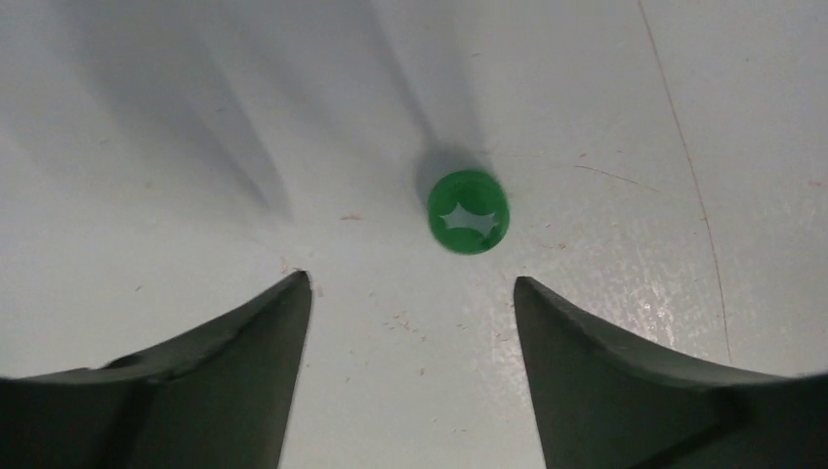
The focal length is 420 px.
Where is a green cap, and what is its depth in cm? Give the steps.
Position in the image: (467, 197)
Endpoints: (468, 170), (468, 253)
Apparent size = 253 - 170 = 83 px
Physical size ≈ 3.0 cm
Distance from the camera = focal length · physical size / apparent size = 420 · 3.0 / 83 = 15.2 cm
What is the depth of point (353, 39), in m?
0.133
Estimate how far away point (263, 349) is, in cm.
11.0
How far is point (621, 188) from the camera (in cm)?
15.7
